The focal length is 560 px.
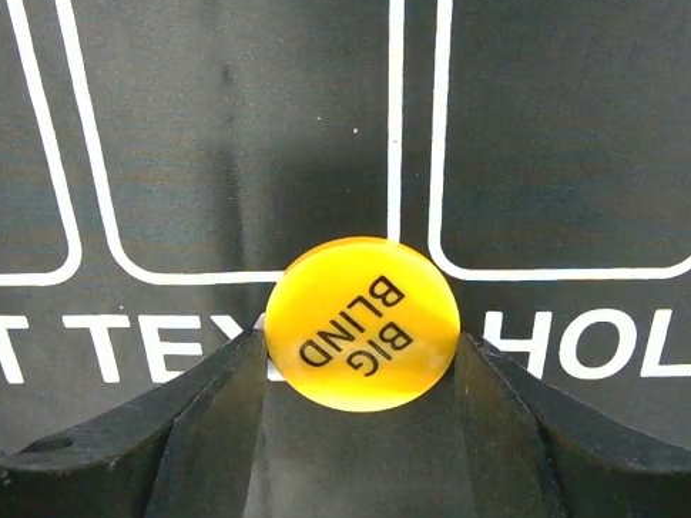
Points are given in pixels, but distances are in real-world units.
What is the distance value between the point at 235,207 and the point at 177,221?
0.58 inches

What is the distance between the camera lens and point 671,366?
0.151m

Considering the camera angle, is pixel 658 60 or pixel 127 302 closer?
pixel 658 60

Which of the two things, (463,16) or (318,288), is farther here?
(318,288)

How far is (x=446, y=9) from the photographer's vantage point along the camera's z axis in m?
0.116

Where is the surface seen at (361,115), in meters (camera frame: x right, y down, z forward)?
(0.004, -0.032, 0.126)

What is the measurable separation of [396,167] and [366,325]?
0.040 metres

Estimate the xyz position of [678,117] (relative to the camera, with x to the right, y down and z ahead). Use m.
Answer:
(0.075, -0.032, 0.123)

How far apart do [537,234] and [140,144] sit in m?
0.096

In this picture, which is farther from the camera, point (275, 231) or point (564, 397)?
point (275, 231)

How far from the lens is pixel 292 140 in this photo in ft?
0.421

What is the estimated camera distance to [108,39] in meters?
0.121

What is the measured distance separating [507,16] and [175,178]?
82mm

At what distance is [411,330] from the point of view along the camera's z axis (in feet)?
0.462

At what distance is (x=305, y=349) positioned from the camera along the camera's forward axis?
5.66 inches

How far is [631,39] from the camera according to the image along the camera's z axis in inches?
4.61

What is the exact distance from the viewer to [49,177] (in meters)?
0.134

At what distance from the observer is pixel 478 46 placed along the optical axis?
11.9 centimetres

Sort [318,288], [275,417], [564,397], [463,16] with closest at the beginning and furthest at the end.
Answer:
[564,397] → [463,16] → [318,288] → [275,417]

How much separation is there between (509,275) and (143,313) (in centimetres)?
9.5

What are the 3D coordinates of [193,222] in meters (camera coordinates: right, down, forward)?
(-0.037, -0.009, 0.137)

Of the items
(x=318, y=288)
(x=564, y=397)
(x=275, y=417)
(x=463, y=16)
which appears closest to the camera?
(x=564, y=397)

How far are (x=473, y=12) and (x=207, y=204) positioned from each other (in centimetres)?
7.3
